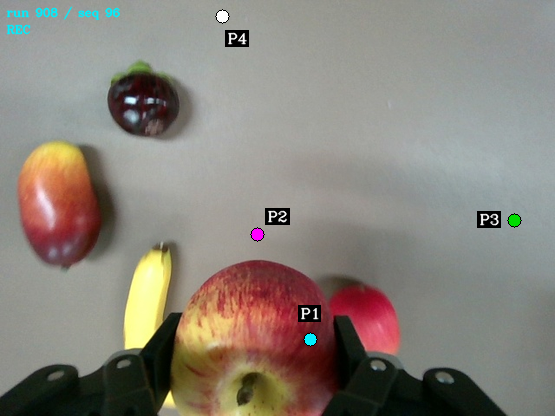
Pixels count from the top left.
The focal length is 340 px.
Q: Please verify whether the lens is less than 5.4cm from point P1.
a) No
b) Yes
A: a
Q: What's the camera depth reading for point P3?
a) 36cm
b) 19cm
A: a
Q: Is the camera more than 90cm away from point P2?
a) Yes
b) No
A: b
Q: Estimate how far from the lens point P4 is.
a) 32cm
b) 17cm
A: a
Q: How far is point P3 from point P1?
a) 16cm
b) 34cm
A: b
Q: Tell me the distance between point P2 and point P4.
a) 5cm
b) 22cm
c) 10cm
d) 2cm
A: b
